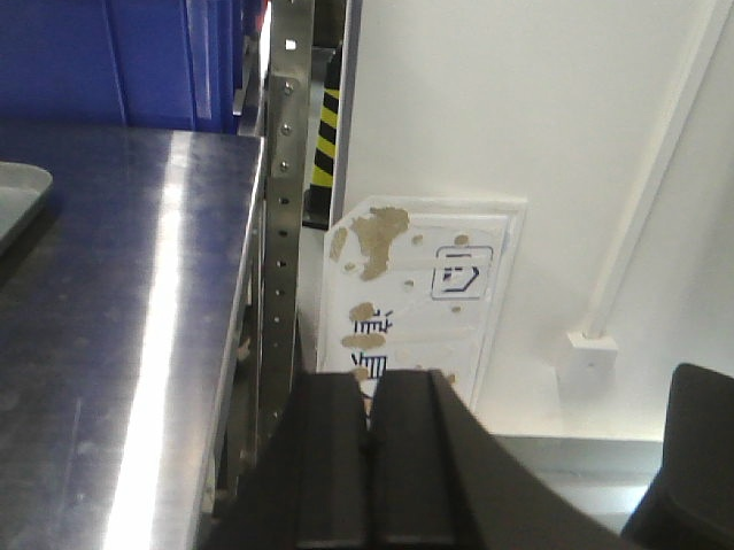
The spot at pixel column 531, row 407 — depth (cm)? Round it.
114 centimeters

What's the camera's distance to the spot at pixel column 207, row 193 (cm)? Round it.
46 centimeters

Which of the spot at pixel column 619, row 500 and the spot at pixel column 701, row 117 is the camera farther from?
the spot at pixel column 619, row 500

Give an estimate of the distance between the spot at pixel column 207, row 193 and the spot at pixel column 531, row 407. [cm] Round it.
88 centimeters

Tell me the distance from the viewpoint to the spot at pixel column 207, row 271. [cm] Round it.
37 centimeters

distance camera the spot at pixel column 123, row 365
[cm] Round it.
29 centimeters

